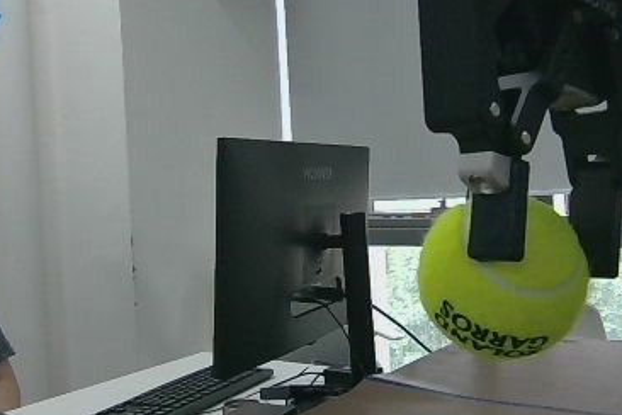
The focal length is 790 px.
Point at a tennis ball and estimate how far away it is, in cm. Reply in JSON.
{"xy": [498, 308], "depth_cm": 28.1}
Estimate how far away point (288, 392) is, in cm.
128.5
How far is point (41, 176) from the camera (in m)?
2.540
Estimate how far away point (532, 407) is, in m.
0.951
